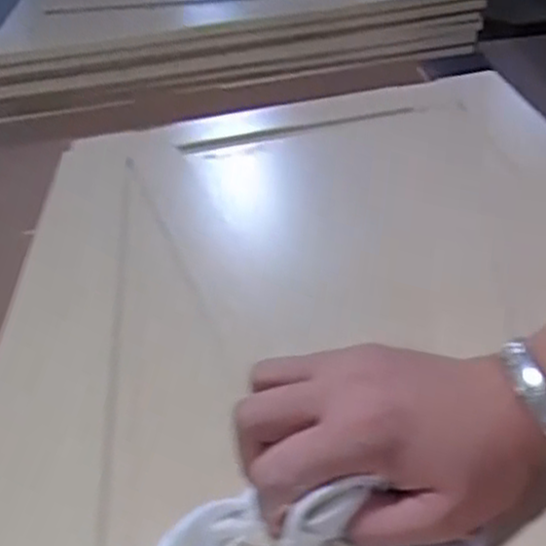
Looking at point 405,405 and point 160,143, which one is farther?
point 160,143

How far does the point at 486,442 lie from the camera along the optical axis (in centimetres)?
30.2

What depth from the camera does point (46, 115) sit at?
3.484 ft

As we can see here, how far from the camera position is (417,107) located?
2.271ft

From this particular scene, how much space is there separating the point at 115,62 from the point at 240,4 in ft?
0.77

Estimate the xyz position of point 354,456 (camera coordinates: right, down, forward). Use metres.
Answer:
(0.031, 0.070, 0.293)

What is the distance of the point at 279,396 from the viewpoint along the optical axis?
0.33m

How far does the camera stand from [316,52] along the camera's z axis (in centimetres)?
107.3

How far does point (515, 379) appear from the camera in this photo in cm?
32.3

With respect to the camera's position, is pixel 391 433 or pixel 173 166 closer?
pixel 391 433

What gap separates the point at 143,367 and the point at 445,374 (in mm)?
185

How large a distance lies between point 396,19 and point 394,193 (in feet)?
1.54

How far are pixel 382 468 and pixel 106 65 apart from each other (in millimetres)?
903

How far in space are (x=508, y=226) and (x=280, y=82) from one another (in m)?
0.60

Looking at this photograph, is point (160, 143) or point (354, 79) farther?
point (354, 79)

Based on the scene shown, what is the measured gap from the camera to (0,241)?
30.38 inches

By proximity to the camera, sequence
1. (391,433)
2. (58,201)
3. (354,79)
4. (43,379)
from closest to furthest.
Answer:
1. (391,433)
2. (43,379)
3. (58,201)
4. (354,79)

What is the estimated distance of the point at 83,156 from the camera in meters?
0.69

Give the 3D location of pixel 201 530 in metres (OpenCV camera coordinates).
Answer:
(-0.029, 0.106, 0.322)

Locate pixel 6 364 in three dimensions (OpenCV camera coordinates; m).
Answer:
(-0.153, 0.053, 0.458)

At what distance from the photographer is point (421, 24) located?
108.7 centimetres

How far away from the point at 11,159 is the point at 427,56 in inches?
23.69

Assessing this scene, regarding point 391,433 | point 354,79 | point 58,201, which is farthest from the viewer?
point 354,79
